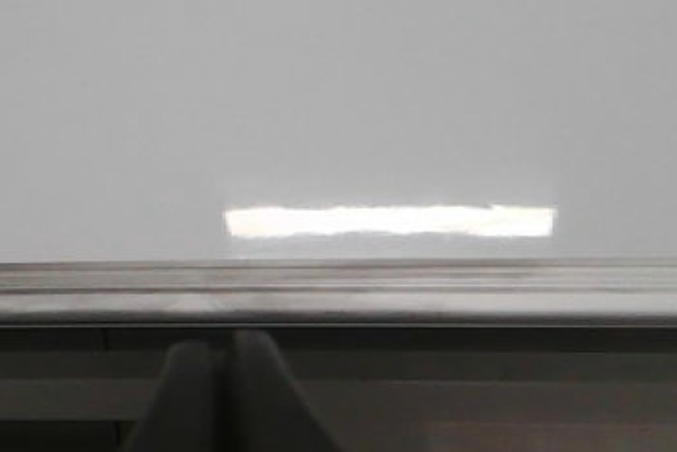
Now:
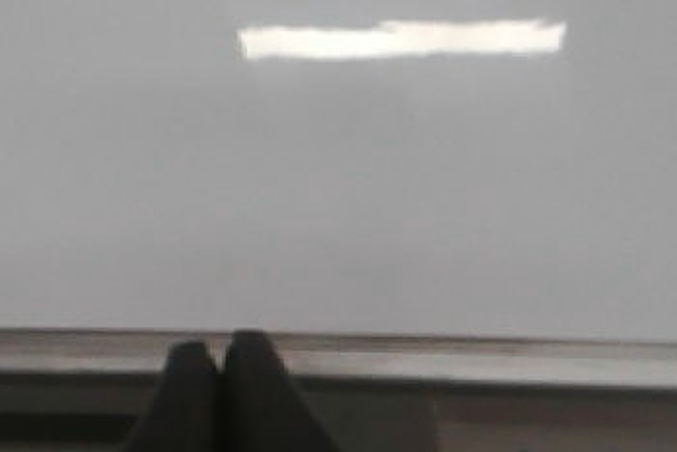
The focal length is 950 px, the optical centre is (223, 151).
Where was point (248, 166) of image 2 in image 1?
[202, 61]
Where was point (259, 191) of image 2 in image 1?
[215, 90]
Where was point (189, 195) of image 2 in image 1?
[134, 98]
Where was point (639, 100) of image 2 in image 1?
out of view
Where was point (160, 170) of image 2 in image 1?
[102, 69]
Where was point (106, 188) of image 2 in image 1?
[39, 92]
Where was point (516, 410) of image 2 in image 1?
[526, 374]
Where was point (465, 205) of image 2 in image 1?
[452, 96]
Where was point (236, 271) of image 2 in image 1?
[187, 188]
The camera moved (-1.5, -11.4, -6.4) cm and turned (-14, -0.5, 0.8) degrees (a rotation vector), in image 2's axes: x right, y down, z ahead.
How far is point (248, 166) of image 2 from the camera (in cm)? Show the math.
In image 1: (202, 61)
Lens distortion: small
Corrected for the turn = (202, 61) rotated by (14, 0.5, -0.8) degrees = (206, -183)
Parallax in y = -183 - 166 = -349 px
Pixels from centre = -183 - 151 = -334 px
Depth = (focal length × move down - pixels from centre × move ahead) / parallax = (950 × (-11.4) - (-334) × (-6.4)) / (-349) = (-10830 - 2137.6) / (-349) = -12967.6 / (-349) = 37.2 cm
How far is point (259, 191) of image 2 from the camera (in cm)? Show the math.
In image 1: (215, 90)
Lens distortion: small
Corrected for the turn = (215, 90) rotated by (14, 0.5, -0.8) degrees = (221, -152)
Parallax in y = -152 - 191 = -343 px
Pixels from centre = -152 - 151 = -303 px
Depth = (focal length × move down - pixels from centre × move ahead) / parallax = (950 × (-11.4) - (-303) × (-6.4)) / (-343) = (-10830 - 1939.2) / (-343) = -12769.2 / (-343) = 37.2 cm
